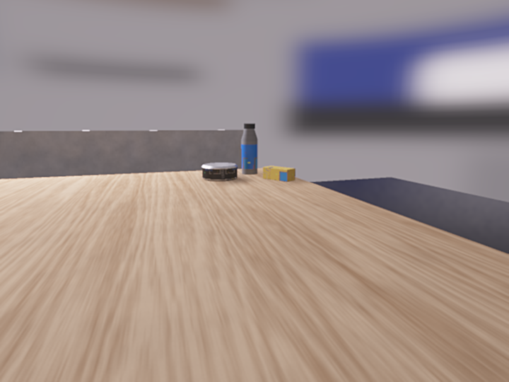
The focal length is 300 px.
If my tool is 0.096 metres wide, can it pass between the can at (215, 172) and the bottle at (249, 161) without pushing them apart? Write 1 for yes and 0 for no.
0

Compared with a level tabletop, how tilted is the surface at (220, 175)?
Roughly 90 degrees.

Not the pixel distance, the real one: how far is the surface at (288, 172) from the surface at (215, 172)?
Roughly 0.168 metres.

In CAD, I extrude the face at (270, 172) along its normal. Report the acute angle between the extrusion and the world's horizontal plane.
Roughly 0 degrees.

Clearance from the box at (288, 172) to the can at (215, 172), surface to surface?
Roughly 0.062 metres.

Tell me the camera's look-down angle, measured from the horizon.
Roughly 12 degrees.

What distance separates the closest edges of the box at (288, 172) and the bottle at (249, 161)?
Roughly 0.059 metres.

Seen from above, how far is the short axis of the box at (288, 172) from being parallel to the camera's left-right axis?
Roughly 46 degrees.

